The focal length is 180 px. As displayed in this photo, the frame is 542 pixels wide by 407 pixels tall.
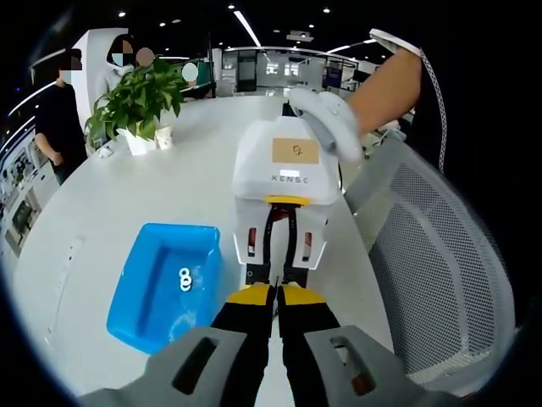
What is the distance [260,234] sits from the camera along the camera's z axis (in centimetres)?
15.9

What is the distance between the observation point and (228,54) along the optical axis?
376.4 cm

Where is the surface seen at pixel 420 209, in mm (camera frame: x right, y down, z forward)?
(226, 9, 209)

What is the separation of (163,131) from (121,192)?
251 mm

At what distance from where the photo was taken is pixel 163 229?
211 mm

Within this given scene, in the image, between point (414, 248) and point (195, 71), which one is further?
point (195, 71)

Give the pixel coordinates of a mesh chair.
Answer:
(440, 255)

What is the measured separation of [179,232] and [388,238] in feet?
1.05

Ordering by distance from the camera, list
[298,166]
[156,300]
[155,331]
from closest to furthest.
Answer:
1. [298,166]
2. [155,331]
3. [156,300]

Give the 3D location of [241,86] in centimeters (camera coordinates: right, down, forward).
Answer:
(-95.0, -344.5, 439.1)

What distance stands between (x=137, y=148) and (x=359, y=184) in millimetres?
698

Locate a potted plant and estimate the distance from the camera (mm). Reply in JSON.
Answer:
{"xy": [140, 102], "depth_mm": 315}

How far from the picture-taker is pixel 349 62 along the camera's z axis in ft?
11.72

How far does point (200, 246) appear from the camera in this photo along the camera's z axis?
227 millimetres

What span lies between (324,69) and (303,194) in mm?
5506

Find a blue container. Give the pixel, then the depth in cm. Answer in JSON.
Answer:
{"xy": [162, 289], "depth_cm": 18.7}

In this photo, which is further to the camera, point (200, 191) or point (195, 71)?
point (195, 71)

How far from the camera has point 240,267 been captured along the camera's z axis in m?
0.23

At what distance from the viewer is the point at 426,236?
0.19 metres

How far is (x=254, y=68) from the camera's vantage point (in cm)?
405.5
